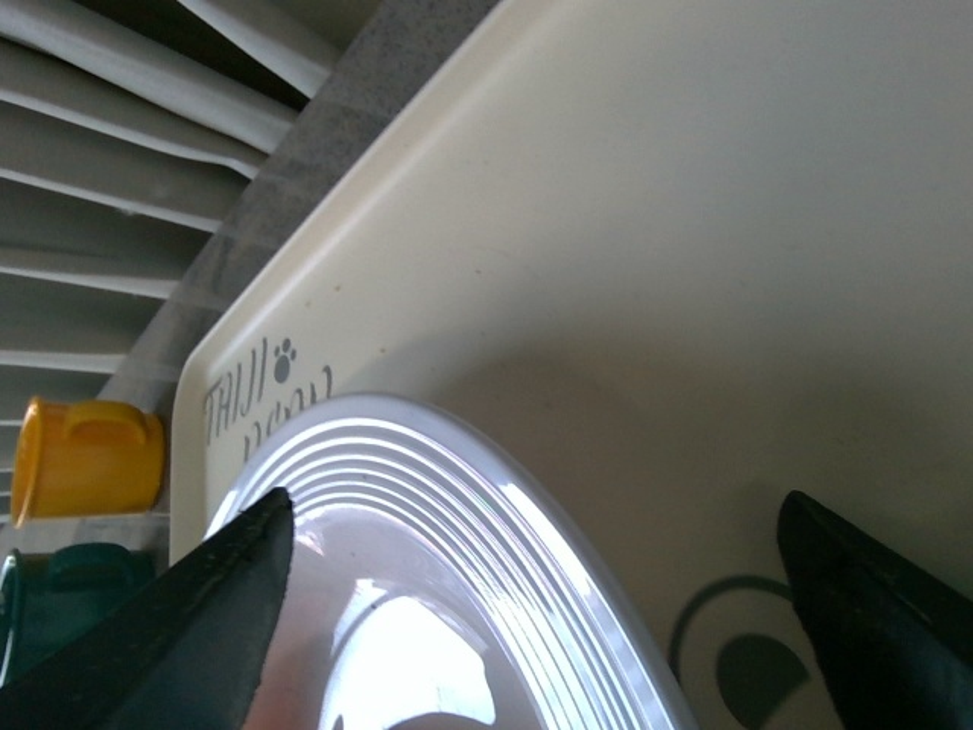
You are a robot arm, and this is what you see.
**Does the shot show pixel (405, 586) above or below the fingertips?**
below

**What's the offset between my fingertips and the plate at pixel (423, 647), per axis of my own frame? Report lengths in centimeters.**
left: 2.5 / down: 7.4 / forward: 2.6

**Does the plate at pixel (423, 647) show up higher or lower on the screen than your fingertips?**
lower

